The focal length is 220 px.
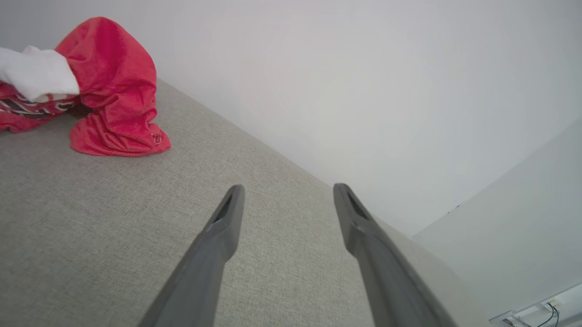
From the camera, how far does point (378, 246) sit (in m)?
0.067

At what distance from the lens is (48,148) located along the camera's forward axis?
0.643 feet

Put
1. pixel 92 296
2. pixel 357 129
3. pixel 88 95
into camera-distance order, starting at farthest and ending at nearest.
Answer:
pixel 357 129
pixel 88 95
pixel 92 296

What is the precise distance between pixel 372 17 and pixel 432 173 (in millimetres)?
478

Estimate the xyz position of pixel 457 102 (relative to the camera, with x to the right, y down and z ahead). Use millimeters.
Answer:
(425, -136, 559)

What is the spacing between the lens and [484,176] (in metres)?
0.679

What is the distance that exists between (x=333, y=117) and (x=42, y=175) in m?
0.524

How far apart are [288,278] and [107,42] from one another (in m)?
0.289

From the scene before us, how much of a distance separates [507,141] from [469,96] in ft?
0.697

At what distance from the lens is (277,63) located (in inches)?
20.01

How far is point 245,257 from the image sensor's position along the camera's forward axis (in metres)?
0.228

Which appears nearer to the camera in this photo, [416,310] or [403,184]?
[416,310]

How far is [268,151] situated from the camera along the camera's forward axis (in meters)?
0.405

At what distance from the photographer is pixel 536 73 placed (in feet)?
1.708

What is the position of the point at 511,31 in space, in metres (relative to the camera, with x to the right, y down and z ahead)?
(0.498, -0.282, 0.475)

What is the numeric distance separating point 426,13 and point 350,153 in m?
0.359

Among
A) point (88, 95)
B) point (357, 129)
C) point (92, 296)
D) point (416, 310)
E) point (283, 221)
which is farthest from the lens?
point (357, 129)

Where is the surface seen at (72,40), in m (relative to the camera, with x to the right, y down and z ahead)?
(-0.196, -0.104, 0.190)

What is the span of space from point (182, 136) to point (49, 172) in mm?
145

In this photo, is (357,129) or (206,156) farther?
(357,129)

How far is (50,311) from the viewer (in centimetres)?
13.0

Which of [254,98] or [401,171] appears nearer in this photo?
[254,98]

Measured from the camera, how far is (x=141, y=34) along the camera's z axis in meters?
0.476
